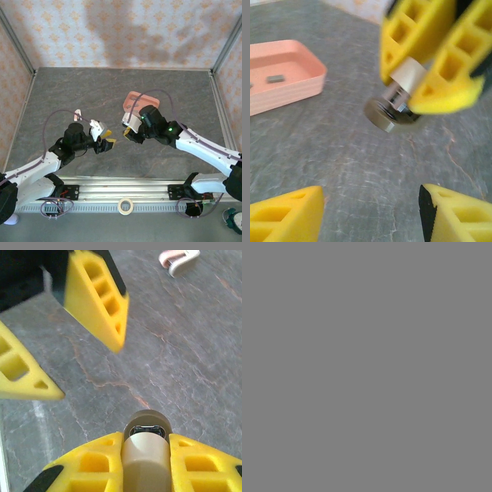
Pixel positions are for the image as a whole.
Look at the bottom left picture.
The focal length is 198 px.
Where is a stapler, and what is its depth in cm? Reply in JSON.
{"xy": [145, 456], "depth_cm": 6.8}
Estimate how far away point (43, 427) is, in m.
0.250
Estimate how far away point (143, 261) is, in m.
0.364
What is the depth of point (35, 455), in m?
0.238
